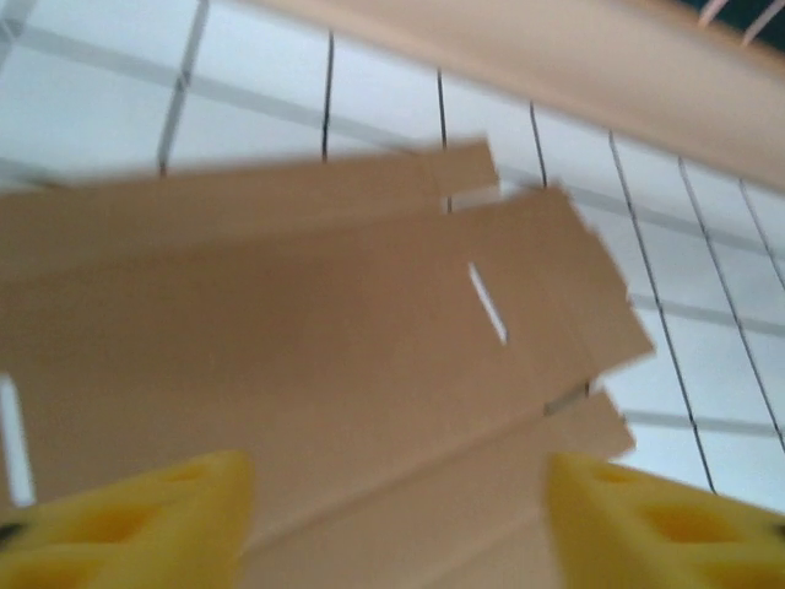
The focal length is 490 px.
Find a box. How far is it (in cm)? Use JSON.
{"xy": [396, 352], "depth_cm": 29.8}
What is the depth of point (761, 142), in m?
0.564
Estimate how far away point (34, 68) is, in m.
0.288
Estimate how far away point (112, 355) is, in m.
0.237
